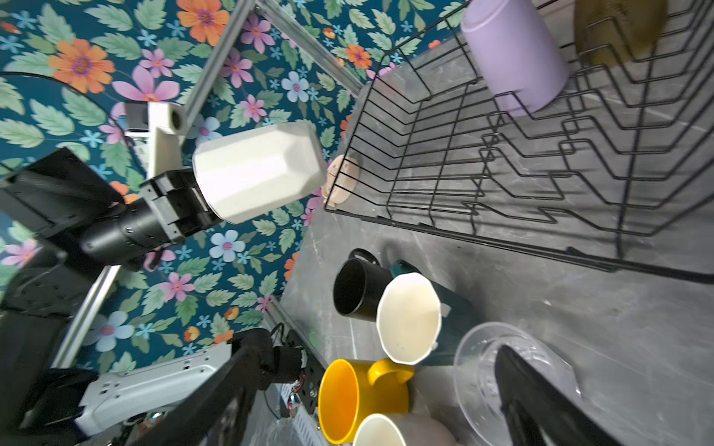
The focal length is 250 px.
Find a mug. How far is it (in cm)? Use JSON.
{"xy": [363, 387], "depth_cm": 28.9}
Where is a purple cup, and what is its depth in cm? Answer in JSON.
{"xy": [521, 64], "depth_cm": 27.8}
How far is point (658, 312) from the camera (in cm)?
20.8
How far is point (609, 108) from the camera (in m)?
0.273
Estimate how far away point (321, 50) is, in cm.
81.0
